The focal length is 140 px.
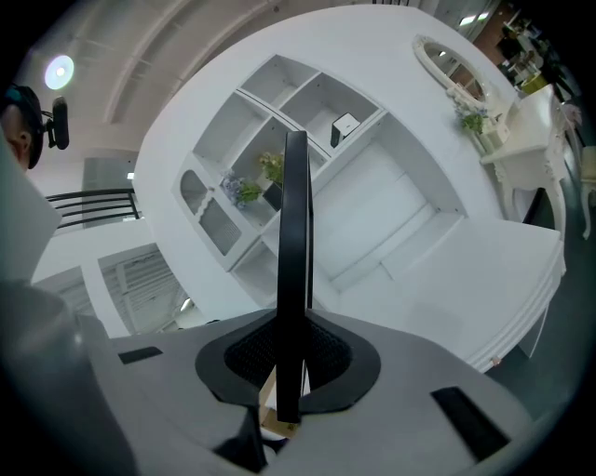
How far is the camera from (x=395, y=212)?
2.053 feet

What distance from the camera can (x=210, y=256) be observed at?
104.7 cm

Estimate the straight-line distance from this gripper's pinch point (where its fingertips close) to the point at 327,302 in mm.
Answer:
561

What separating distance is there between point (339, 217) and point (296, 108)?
0.563 metres

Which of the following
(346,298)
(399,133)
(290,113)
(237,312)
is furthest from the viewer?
(237,312)

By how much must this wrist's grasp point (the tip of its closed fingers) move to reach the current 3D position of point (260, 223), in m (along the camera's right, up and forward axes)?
(-0.165, 0.119, 0.536)

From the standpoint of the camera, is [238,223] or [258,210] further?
[258,210]

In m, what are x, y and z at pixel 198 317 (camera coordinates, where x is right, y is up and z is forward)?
(-3.314, -2.700, 3.811)

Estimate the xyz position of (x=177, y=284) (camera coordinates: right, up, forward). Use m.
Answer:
(-3.409, -1.324, 3.197)

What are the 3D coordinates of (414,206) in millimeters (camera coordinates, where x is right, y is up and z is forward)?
(600, 158, 589)

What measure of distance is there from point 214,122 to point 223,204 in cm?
47.8

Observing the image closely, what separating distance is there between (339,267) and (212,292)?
1.140 m

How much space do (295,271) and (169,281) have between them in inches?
168.63

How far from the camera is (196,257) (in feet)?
3.654

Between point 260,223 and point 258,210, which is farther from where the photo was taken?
point 258,210

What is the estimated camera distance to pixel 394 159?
0.564m

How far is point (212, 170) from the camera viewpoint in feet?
2.113

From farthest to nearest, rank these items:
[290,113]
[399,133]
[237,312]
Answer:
[237,312]
[290,113]
[399,133]

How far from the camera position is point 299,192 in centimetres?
9.5

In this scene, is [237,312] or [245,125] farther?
[237,312]

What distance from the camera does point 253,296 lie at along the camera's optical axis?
67.6 cm

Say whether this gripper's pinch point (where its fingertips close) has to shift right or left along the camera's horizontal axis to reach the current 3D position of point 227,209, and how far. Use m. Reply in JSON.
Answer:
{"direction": "left", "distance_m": 0.307}

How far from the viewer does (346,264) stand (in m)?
0.755

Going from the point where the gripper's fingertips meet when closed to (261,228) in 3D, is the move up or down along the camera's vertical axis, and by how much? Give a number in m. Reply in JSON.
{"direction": "up", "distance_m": 0.095}

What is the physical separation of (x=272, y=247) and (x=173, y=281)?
404.9 centimetres

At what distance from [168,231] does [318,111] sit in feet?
5.650

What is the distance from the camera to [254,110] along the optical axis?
640 millimetres
